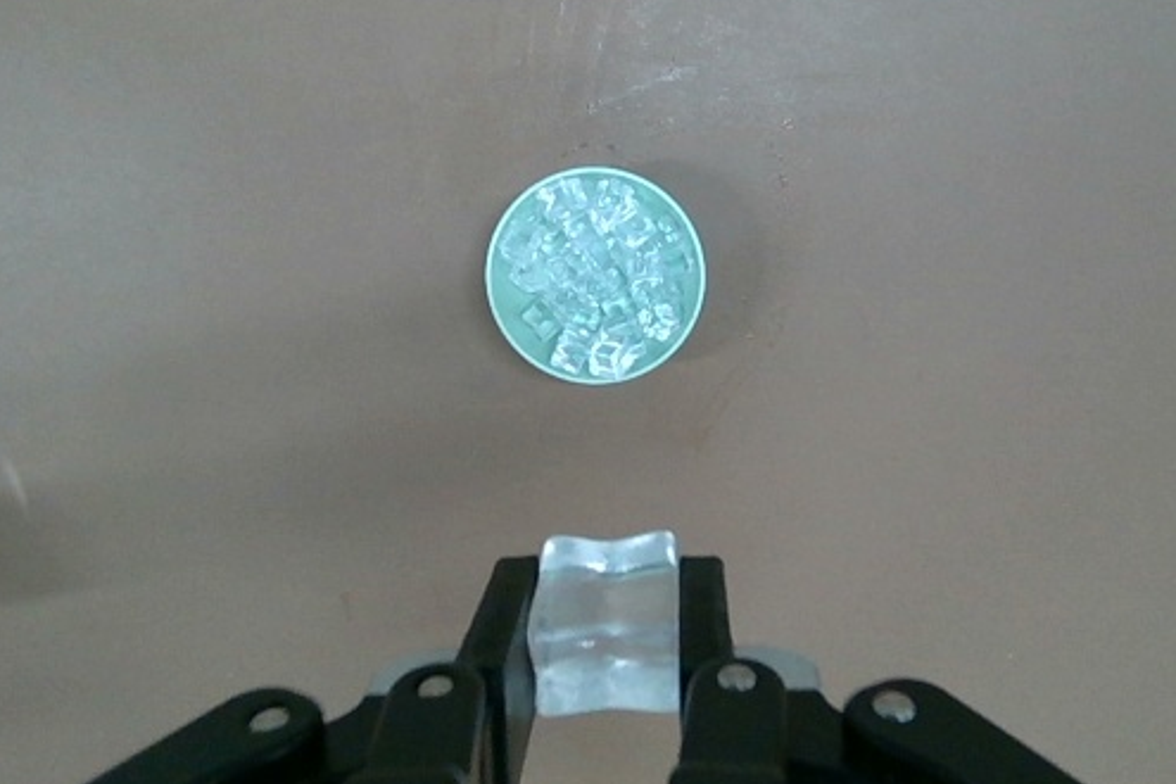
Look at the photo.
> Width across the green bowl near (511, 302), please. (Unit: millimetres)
around 134 mm
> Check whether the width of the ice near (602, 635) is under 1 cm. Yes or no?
no
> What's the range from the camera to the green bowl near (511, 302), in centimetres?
around 57.3 cm
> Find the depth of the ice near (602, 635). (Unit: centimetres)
around 13.9 cm
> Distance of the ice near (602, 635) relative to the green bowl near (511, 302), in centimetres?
around 44.4 cm
